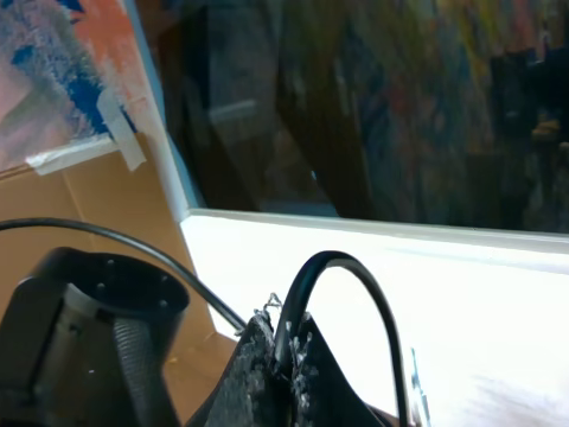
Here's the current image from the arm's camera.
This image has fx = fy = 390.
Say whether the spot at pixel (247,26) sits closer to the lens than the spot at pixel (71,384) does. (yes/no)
no
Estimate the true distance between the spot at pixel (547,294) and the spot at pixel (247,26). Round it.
Straight line: 25 inches.
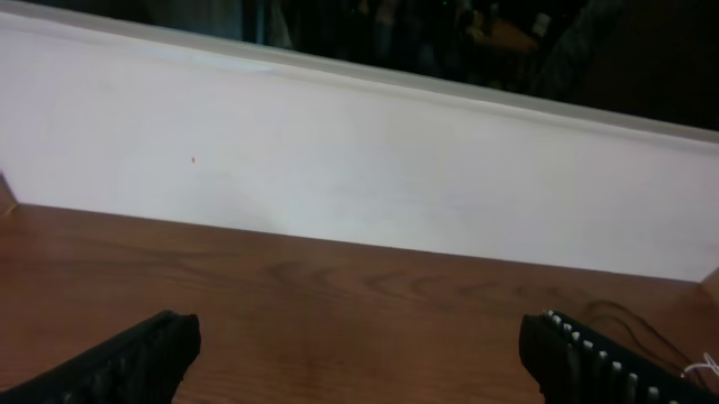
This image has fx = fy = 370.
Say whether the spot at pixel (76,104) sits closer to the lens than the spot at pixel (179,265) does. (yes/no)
yes
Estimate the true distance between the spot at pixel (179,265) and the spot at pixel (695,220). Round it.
Straight line: 43 inches.
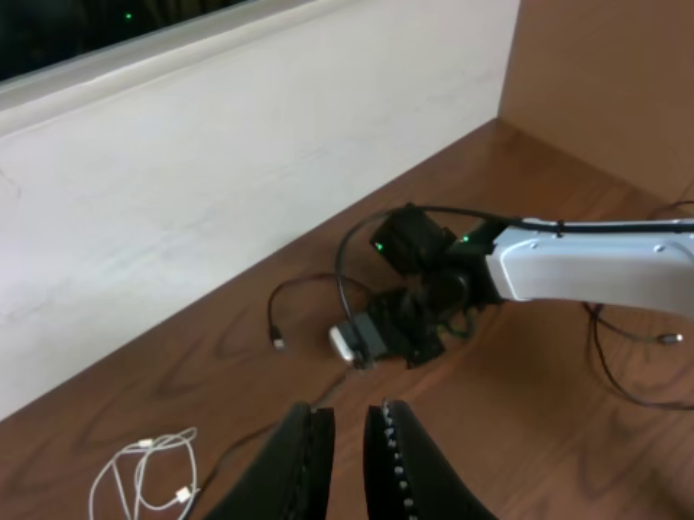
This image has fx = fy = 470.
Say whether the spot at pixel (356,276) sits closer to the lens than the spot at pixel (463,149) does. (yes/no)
yes
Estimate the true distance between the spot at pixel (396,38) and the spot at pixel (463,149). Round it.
Straight line: 14 inches.
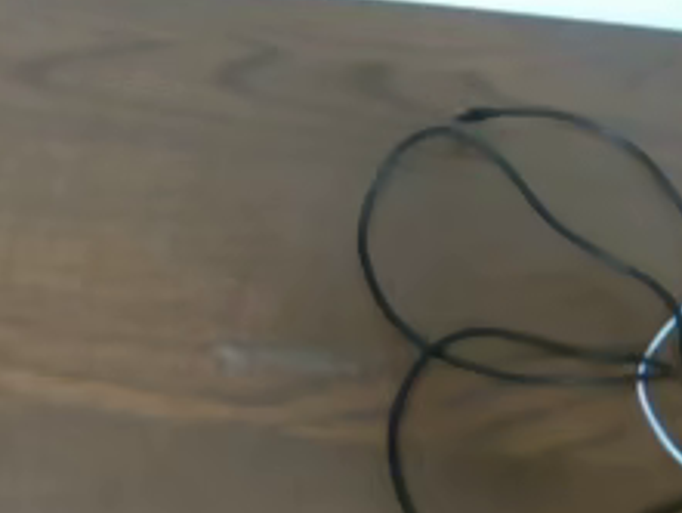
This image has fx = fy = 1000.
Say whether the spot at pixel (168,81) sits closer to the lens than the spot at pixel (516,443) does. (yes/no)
no
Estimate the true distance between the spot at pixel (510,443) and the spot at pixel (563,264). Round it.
Straight line: 5 inches.
